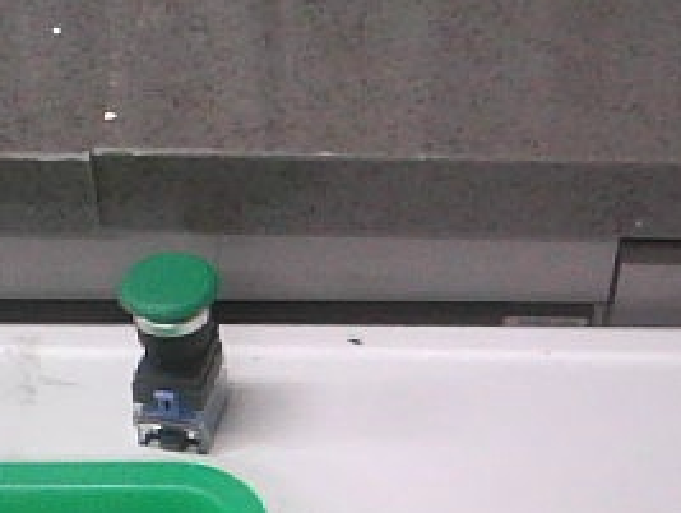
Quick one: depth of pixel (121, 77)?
About 57.2 centimetres.
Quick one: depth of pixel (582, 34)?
About 61.2 centimetres.
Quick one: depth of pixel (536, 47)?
About 59.9 centimetres.
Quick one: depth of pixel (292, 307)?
About 58.4 centimetres.
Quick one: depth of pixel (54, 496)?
About 45.5 centimetres.
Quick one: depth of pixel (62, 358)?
About 56.1 centimetres.
